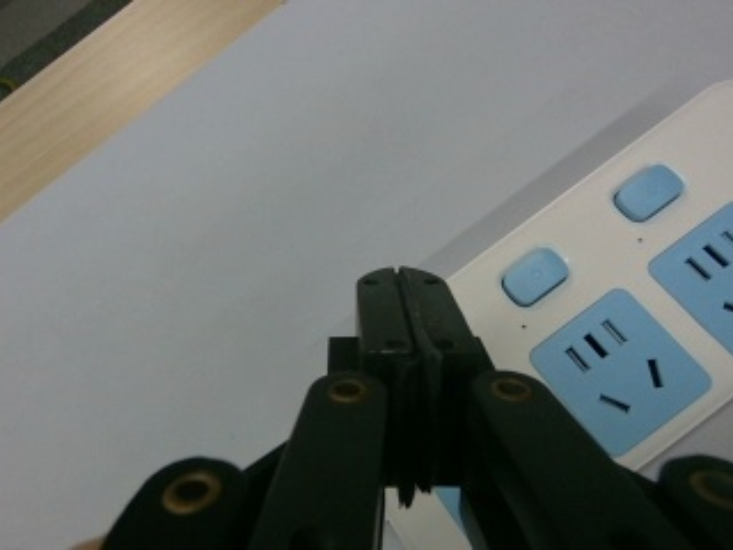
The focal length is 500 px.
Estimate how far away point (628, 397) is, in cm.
13.2
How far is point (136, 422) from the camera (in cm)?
19.1
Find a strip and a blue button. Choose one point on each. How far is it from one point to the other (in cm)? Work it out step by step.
Strip: at (672, 285), depth: about 13.8 cm
Blue button: at (534, 276), depth: about 14.5 cm
Difference across the image: about 3.6 cm
Depth difference = 14.5 - 13.8 = 0.7 cm
Total distance = sqrt(difference across the image^2 + depth difference^2) = sqrt(3.6^2 + 0.7^2) = 3.7 cm
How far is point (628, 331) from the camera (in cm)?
13.7
